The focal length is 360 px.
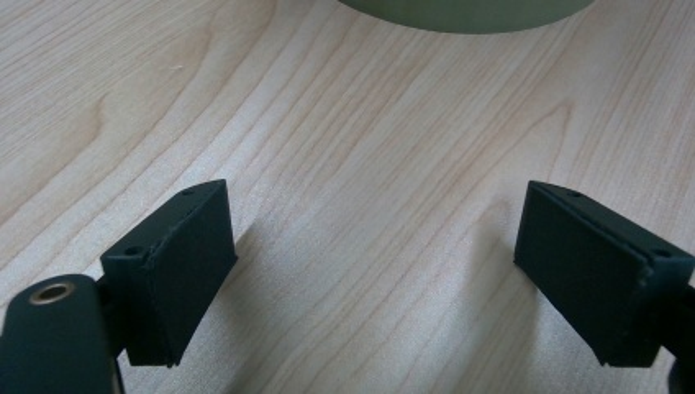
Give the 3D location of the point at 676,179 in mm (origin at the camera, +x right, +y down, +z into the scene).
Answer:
(106, -6, 114)

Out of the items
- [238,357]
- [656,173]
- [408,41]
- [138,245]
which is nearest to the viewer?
[138,245]

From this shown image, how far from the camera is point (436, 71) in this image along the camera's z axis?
0.133 m

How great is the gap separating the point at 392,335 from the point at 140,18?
15.4cm

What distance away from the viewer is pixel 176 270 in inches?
2.61

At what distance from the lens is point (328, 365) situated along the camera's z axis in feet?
0.296

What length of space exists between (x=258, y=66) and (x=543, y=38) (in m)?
0.113

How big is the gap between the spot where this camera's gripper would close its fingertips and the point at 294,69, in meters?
0.065

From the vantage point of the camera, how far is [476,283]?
0.099 meters

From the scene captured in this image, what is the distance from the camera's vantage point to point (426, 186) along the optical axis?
11.2 cm

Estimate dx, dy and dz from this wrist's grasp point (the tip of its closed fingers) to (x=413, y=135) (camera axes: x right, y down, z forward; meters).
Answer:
(0.013, -0.028, 0.007)

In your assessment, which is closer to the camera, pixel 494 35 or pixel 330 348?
pixel 330 348

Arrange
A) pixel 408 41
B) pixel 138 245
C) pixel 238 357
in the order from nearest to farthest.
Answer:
pixel 138 245
pixel 238 357
pixel 408 41

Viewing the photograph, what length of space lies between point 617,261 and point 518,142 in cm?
6.6

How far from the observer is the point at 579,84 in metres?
0.131

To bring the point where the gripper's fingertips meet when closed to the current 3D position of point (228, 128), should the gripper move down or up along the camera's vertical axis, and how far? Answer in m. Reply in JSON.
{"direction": "up", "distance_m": 0.031}

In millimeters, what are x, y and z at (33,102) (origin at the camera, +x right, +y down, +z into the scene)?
(-111, -34, 125)

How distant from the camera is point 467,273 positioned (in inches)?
3.95

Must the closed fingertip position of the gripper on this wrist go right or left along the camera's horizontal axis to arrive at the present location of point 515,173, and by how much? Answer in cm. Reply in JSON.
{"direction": "right", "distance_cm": 4.5}

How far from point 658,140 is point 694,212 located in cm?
2.7

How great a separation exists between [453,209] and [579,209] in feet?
0.130

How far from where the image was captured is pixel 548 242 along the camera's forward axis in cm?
8.0

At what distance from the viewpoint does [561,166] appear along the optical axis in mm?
116

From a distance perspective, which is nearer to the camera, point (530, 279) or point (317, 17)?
point (530, 279)

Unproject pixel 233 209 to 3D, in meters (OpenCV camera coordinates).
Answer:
(-0.035, 0.004, 0.108)

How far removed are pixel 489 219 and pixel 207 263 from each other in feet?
0.262

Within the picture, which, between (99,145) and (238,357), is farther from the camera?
(99,145)
